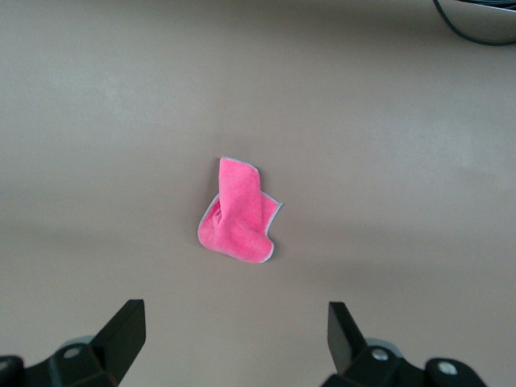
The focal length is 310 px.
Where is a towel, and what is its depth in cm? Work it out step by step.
Position in the image: (237, 219)
Endpoints: (230, 256), (257, 171)
Size in pixels = sqrt((257 - 230)^2 + (256 - 171)^2) = 89 px
Actual size: about 16.3 cm
Distance from the camera = focal length * actual size / size in pixels = 310 * 16.3 / 89 = 56.8 cm
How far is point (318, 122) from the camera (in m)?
0.574
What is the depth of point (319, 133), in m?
0.577
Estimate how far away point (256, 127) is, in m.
0.572
